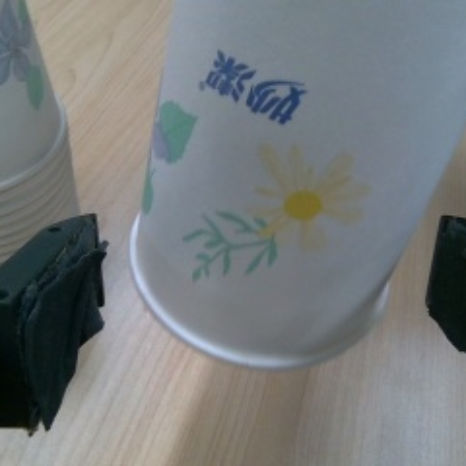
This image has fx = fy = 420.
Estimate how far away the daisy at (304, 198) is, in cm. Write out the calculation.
Real size ≈ 1.6 cm
Opposite edges: (260, 195), (359, 202)
Size in pixels = √((359 − 260)² + (202 − 195)²) = 99 px
Depth = focal length × real size ÷ size in pixels = 420 × 1.6 ÷ 99 = 6.8 cm
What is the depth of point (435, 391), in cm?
22.4
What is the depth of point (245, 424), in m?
0.199
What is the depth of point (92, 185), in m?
0.269
